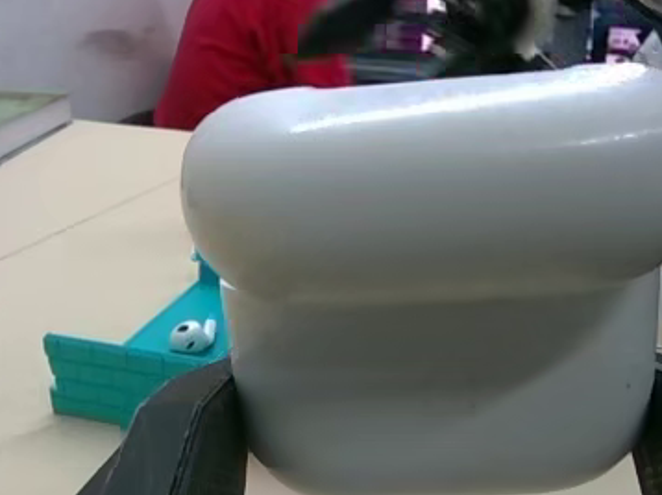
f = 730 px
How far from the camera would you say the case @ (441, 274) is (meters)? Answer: Roughly 0.073 meters
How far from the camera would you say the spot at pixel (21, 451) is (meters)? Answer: Roughly 0.261 meters
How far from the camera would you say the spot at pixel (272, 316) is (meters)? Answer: Roughly 0.081 meters
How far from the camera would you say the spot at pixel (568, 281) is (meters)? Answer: Roughly 0.074 meters
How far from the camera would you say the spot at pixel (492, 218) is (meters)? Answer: Roughly 0.069 meters
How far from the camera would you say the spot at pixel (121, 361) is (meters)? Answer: Roughly 0.279 meters
